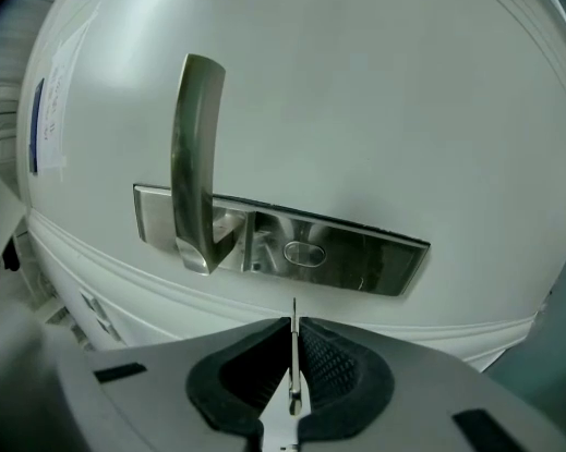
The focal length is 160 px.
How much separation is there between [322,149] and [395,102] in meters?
0.072

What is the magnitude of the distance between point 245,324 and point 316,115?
237 mm

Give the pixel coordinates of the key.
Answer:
(292, 349)

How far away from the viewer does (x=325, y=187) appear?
0.421 ft

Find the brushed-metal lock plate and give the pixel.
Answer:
(370, 260)

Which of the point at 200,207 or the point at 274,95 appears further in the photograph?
the point at 274,95

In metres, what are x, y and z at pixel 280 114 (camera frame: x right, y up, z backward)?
(-0.003, 0.086, -0.116)

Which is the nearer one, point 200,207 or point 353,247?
point 200,207

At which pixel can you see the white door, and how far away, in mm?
[385,96], 96 mm

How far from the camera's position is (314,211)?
0.135 meters

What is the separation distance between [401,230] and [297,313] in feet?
0.486

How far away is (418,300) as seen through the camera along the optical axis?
0.150 metres

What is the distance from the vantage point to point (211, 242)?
10.6cm

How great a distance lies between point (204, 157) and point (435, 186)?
178 millimetres

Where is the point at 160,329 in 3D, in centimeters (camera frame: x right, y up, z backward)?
(-20.0, -15.9, -20.4)

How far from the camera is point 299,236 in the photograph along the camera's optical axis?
0.137 meters

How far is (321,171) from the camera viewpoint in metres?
0.125

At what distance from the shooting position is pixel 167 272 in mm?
192

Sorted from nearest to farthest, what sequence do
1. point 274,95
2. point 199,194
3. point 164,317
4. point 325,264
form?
point 199,194 → point 274,95 → point 325,264 → point 164,317

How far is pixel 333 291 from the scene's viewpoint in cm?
16.4
